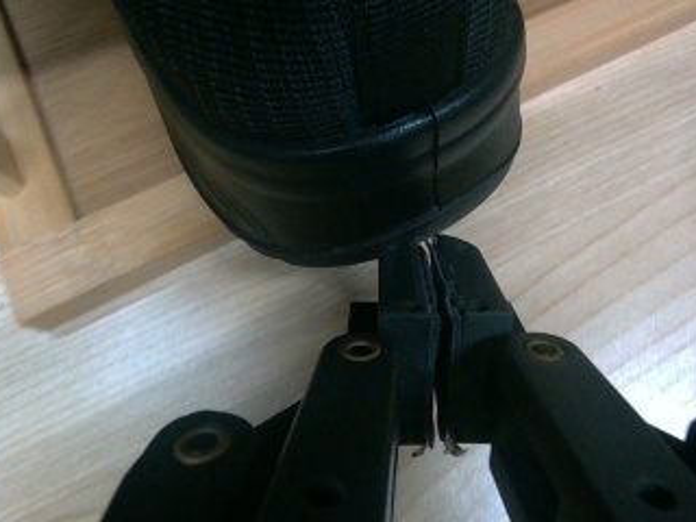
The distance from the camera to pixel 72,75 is 15.1 centimeters.
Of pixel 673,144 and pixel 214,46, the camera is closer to pixel 214,46.
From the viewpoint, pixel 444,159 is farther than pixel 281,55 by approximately 2.0 centimeters.
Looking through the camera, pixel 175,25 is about 7.7 centimeters away.
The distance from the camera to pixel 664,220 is 13.0 centimeters.
